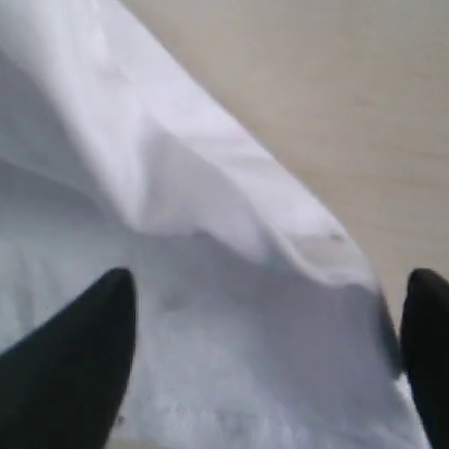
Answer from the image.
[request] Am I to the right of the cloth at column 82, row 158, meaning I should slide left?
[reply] Yes.
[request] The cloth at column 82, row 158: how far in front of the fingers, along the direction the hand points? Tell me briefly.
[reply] Roughly 1.1 inches.
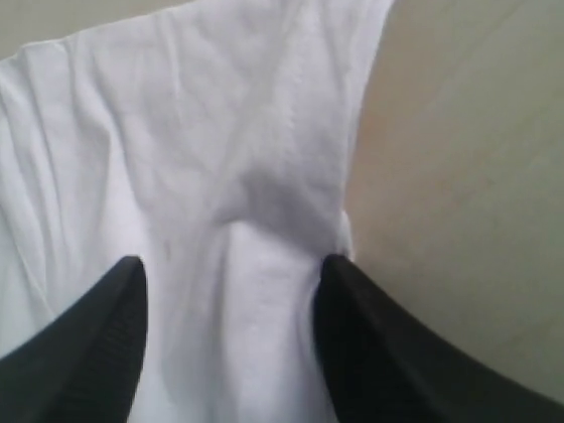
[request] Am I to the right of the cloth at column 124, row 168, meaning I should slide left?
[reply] Yes.
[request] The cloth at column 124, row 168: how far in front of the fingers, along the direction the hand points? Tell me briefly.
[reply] Roughly 2.9 inches.
